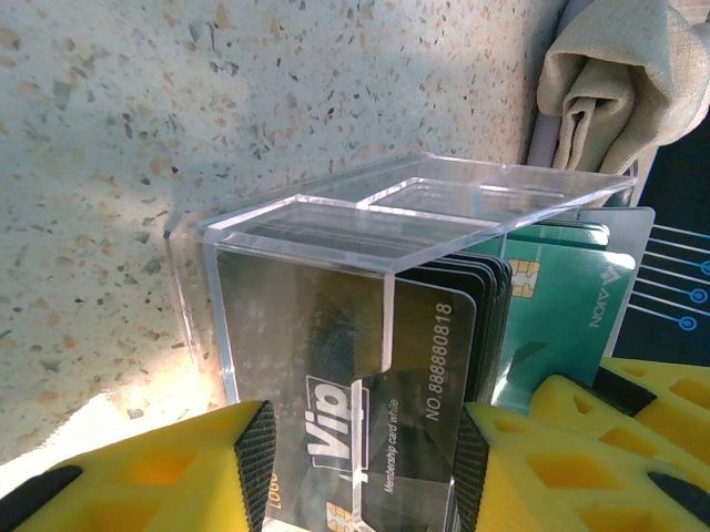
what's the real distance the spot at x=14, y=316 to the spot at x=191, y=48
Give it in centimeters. Roughly 5.9cm in a straight line.
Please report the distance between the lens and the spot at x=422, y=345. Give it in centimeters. The spot at x=422, y=345 sits about 8.5cm away.
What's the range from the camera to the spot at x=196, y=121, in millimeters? About 89mm.
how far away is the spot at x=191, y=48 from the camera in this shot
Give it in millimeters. Looks like 84mm.
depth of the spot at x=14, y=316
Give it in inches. Maybe 3.0in.
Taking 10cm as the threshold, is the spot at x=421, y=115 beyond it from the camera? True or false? true
